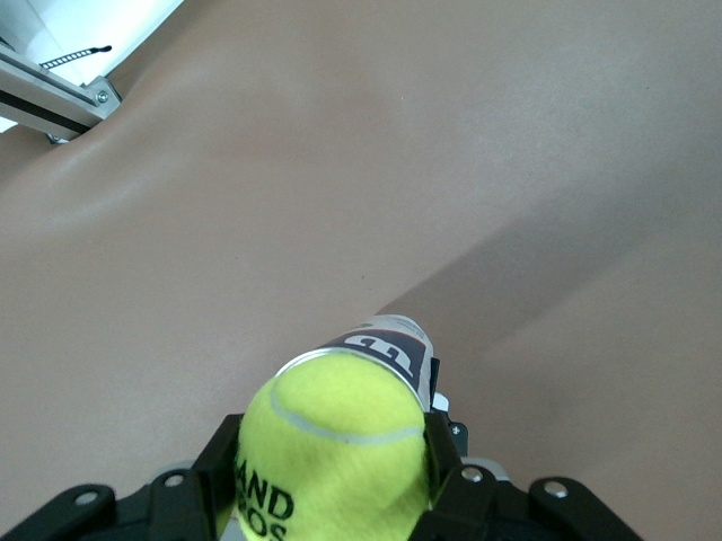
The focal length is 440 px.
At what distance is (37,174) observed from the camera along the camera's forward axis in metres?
0.415

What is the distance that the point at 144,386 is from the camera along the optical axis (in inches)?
16.41

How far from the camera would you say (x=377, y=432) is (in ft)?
0.397

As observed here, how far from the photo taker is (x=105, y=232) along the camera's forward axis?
16.43 inches

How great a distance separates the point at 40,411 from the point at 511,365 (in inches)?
17.97

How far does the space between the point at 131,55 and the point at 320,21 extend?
18.6 centimetres

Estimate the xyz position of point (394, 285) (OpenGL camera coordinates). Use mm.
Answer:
(27, -12, -389)

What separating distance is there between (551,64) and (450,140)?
0.346ft

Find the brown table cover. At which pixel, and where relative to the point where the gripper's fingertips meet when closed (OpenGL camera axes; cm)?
(339,169), offset (-1.1, 15.2, -22.9)

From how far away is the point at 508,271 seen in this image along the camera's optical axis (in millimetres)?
378

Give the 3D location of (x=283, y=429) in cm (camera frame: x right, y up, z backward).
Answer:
(-2.2, -4.3, -12.0)

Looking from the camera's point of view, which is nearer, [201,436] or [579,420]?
[579,420]

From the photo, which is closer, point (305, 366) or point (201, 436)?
point (305, 366)

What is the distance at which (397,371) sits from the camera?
0.193 metres

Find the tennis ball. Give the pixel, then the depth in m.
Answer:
[334, 458], 0.115 m

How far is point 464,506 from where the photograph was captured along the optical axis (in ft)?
0.322

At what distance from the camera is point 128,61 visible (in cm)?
41.4

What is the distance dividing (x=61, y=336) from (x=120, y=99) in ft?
0.778

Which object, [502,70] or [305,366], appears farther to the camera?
[502,70]
